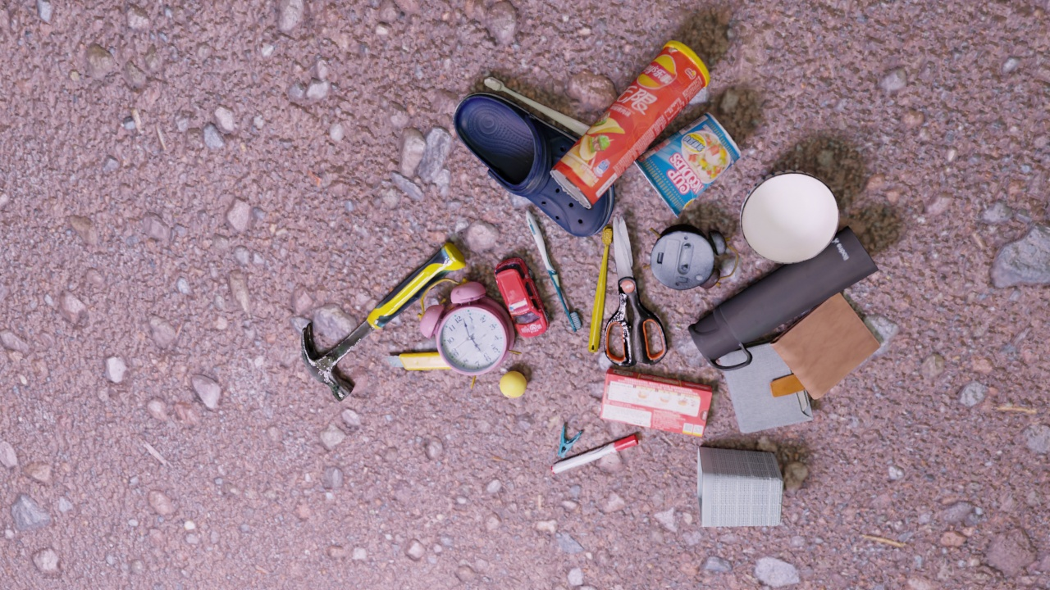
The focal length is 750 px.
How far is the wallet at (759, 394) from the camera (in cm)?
104.9
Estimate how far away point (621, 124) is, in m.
0.881
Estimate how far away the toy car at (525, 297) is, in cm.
107.7
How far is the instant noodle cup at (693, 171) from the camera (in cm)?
94.6
